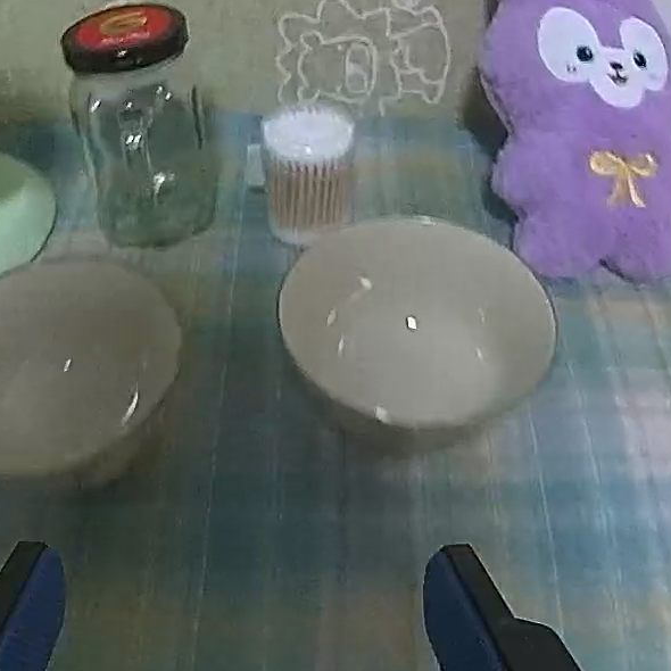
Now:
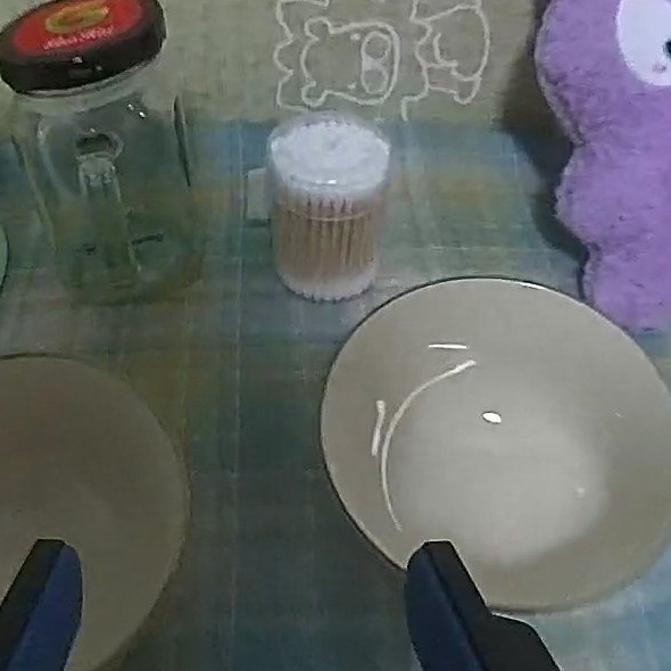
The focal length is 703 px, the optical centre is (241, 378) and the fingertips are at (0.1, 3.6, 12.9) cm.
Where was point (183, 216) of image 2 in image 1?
[198, 179]
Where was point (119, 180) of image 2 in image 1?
[149, 146]
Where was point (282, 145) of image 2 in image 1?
[273, 125]
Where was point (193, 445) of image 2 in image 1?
[194, 344]
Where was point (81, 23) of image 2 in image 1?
[125, 27]
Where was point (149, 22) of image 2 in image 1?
[176, 29]
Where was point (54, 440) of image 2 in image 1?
[90, 319]
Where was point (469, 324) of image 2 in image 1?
[401, 255]
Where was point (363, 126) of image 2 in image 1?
[342, 116]
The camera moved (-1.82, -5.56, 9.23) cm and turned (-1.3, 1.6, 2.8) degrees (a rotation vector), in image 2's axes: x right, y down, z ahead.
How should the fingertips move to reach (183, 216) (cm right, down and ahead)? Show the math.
In image 1: (198, 179)
Lens distortion: too large to triangulate
Depth ≈ 31.7 cm
Right of the camera ≈ -2.7 cm
Down from the camera ≈ -7.5 cm
From the fingertips = (right, down, depth) - fingertips = (-2.7, -7.5, 31.7) - (0.1, 3.6, 12.9) = (-2.8, -11.1, 18.8) cm
Between the fingers? no
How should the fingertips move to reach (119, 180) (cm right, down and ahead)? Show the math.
In image 1: (149, 146)
Lens distortion: too large to triangulate
Depth ≈ 27.2 cm
Right of the camera ≈ -4.9 cm
Down from the camera ≈ -8.0 cm
From the fingertips = (right, down, depth) - fingertips = (-4.9, -8.0, 27.2) - (0.1, 3.6, 12.9) = (-5.0, -11.6, 14.3) cm
Between the fingers? no
